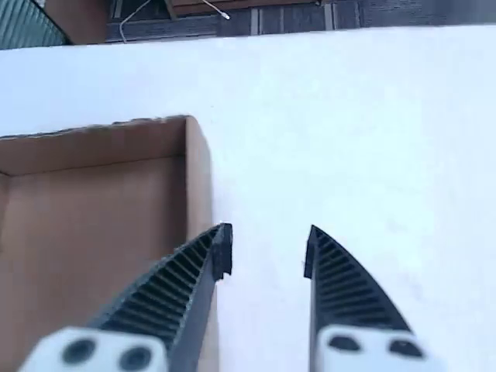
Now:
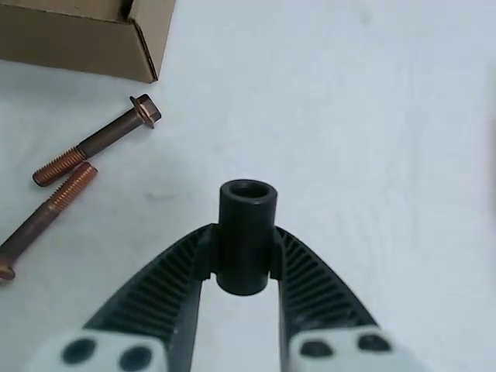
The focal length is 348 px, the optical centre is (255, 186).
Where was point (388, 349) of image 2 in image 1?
on the gripper
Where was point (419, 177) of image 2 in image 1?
out of view
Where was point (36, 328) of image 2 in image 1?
out of view
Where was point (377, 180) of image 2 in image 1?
out of view
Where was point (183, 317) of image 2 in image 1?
on the gripper
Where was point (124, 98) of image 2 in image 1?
out of view
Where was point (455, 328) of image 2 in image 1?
out of view
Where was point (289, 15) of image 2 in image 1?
hidden
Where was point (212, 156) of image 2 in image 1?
out of view
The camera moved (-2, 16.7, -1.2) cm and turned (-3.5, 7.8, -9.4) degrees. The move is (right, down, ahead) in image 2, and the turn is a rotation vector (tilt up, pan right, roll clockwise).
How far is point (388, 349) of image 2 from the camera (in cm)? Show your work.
Match in image 1: it moves with the camera, so can't triangulate
Depth by eye ≈ 7.3 cm
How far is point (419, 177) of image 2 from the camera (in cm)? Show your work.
Match in image 1: out of view, so can't triangulate
Depth by eye ≈ 20.9 cm
